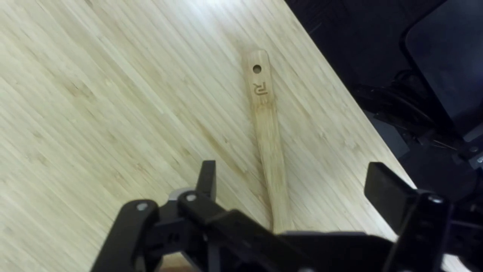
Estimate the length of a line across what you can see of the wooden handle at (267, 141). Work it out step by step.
Physical size ≈ 2.2 cm
Opposite edges: (257, 143), (280, 139)
Size in pixels = sqrt((280 - 257)^2 + (143 - 139)^2) = 23 px
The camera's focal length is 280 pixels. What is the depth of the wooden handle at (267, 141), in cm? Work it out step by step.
Depth = focal length * physical size / size in pixels = 280 * 2.2 / 23 = 26.8 cm
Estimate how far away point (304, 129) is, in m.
0.273
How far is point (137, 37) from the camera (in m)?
0.253
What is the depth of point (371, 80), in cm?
109.3
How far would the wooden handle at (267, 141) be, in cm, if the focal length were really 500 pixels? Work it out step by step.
Depth = focal length * physical size / size in pixels = 500 * 2.2 / 23 = 47.8 cm
